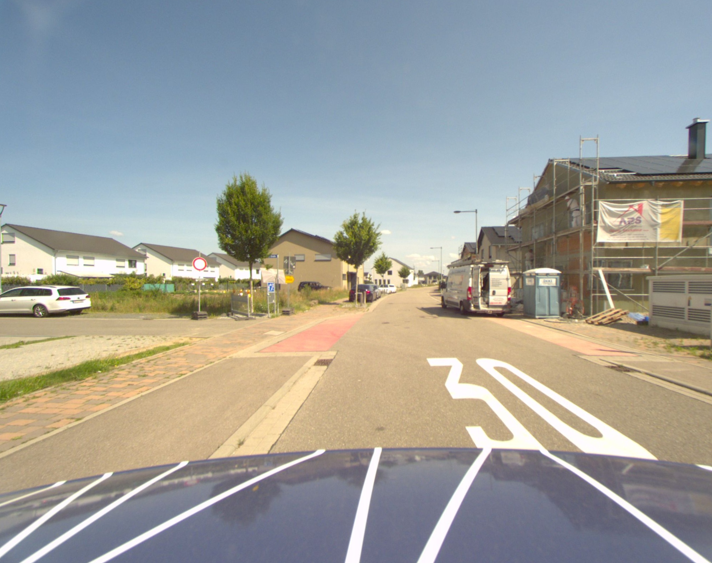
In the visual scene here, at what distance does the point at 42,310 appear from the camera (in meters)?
16.0

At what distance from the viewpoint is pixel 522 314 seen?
16121 mm

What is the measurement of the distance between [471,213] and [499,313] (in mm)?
9639

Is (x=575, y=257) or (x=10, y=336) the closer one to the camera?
(x=10, y=336)

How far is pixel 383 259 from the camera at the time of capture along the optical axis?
4573 cm

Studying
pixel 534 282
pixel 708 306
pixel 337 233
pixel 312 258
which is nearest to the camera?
pixel 708 306

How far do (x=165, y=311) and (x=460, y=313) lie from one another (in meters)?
15.3

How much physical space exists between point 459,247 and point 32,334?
49.6 metres

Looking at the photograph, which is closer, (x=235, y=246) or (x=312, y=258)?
(x=235, y=246)

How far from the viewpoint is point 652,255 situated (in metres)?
13.5

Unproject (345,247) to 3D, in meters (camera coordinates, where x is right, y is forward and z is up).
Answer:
(-0.61, 21.65, 2.25)

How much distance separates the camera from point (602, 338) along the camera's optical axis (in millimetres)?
9515

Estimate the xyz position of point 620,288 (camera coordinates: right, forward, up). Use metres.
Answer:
(11.97, 13.69, -0.32)

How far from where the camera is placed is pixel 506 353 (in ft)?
24.6

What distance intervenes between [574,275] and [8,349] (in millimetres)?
20012

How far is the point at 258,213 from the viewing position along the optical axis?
1431 centimetres

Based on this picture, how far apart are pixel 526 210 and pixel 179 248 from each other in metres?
70.9

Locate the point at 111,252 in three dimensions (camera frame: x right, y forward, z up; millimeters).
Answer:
(-36433, 51560, 4256)

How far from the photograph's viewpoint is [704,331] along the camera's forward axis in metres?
8.46

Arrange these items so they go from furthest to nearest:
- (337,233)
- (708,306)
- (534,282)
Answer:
1. (337,233)
2. (534,282)
3. (708,306)

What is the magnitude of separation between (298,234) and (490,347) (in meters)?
39.5

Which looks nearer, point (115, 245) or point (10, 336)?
point (10, 336)

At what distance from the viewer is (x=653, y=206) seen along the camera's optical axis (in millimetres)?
12559
